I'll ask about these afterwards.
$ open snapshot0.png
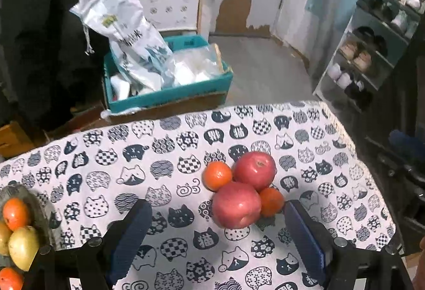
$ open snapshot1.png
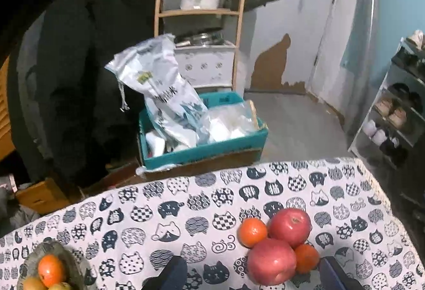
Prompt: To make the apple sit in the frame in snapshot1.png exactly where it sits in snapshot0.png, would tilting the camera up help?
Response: No.

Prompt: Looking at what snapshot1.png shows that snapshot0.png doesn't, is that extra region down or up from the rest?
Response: Up.

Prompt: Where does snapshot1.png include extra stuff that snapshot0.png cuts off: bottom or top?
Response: Top.

